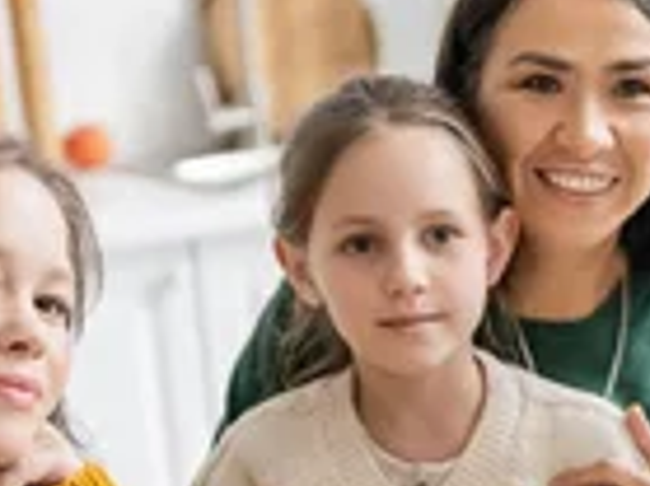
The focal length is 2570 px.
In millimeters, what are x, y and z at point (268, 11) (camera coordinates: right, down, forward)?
(-86, -364, 4092)

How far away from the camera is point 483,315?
6.35ft

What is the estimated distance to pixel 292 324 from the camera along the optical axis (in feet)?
6.43

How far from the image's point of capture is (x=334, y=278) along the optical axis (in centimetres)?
177

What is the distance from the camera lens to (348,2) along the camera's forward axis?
4142 mm

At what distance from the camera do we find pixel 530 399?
182 cm

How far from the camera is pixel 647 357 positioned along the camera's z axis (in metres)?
1.97

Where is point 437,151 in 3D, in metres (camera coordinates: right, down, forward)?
(0.08, -0.06, 1.77)

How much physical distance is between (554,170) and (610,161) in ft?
0.14

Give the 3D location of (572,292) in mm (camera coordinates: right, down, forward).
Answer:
(190, 38, 1978)

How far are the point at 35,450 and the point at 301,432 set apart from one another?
0.25m

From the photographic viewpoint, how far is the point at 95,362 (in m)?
3.50

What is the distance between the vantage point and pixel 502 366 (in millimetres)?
1834

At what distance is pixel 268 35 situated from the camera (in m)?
4.08

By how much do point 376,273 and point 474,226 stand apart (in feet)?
0.27
